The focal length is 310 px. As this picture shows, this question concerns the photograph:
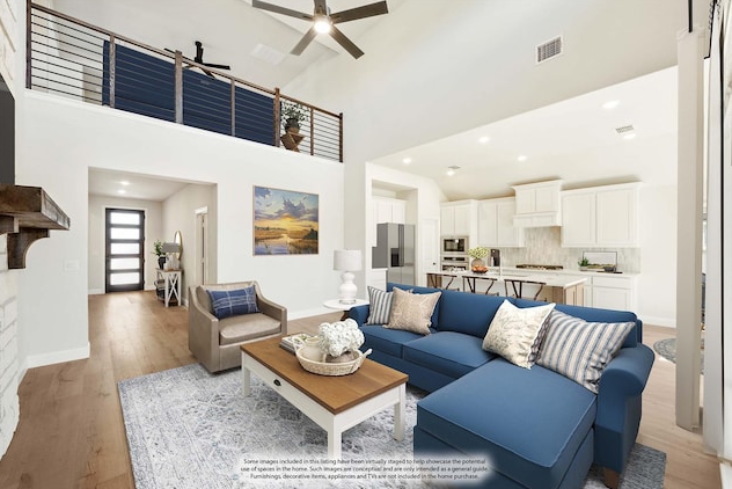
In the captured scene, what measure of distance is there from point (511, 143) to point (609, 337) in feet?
11.3

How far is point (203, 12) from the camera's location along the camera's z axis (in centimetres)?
531

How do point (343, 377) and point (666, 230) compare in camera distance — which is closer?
point (343, 377)

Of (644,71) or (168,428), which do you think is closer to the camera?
(168,428)

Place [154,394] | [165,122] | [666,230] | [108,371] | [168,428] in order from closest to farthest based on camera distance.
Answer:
[168,428]
[154,394]
[108,371]
[165,122]
[666,230]

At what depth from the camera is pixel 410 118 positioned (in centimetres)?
487

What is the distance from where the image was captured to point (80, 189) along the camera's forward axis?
3.51 meters

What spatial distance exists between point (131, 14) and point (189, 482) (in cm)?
709

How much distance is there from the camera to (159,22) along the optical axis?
220 inches

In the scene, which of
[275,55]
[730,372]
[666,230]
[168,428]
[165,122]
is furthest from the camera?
[275,55]

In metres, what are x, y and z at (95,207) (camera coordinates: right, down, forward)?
(-6.96, -0.94, 8.05)

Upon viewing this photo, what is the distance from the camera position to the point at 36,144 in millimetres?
3308

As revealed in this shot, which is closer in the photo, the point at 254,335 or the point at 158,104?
the point at 254,335

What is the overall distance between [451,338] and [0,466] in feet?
9.98

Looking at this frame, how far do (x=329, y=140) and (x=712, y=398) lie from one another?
6.22 m

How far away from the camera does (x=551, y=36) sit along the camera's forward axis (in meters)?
3.35

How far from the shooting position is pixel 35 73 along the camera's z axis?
5.23 m

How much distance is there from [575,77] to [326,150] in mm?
4516

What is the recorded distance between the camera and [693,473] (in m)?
1.81

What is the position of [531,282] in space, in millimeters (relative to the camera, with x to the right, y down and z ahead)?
(2579, 590, 4911)

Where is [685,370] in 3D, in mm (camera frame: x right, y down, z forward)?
(2330, 918, 2298)

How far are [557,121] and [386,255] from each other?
141 inches

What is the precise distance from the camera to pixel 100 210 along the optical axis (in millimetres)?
8110
